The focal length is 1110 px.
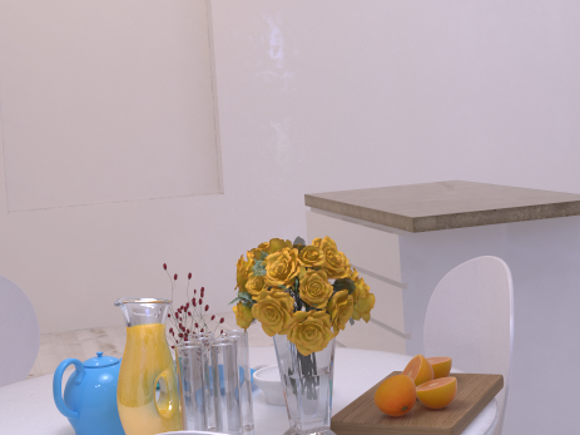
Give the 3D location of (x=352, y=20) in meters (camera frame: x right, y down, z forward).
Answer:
(0.38, -1.20, 6.73)

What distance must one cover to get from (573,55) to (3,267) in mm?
3784

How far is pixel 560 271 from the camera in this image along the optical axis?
139 inches

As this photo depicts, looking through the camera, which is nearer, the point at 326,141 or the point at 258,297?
the point at 258,297

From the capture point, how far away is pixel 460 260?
3445mm

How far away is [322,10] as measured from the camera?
21.9ft

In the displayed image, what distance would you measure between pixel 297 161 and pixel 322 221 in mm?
2566

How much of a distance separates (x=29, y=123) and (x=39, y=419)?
14.6ft

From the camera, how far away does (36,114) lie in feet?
21.1

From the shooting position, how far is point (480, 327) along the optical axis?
2.43 m

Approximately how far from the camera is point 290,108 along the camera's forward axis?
667cm

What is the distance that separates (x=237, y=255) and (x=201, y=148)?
2.21 feet

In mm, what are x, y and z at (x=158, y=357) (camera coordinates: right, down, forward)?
(-215, 228, 1861)

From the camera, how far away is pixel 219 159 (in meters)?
6.65

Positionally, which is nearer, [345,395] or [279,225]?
[345,395]

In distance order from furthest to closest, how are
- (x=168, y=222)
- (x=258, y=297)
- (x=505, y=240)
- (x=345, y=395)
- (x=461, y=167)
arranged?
(x=461, y=167), (x=168, y=222), (x=505, y=240), (x=345, y=395), (x=258, y=297)

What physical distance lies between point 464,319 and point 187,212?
4206 mm

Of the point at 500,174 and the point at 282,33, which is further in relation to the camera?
the point at 500,174

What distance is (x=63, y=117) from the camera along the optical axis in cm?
646

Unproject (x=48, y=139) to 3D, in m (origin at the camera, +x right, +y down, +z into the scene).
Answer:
(-1.39, -0.45, 6.45)

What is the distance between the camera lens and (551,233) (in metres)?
3.52

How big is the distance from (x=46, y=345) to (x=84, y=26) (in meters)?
1.83

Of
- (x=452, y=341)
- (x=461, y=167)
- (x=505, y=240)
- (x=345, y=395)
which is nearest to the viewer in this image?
(x=345, y=395)
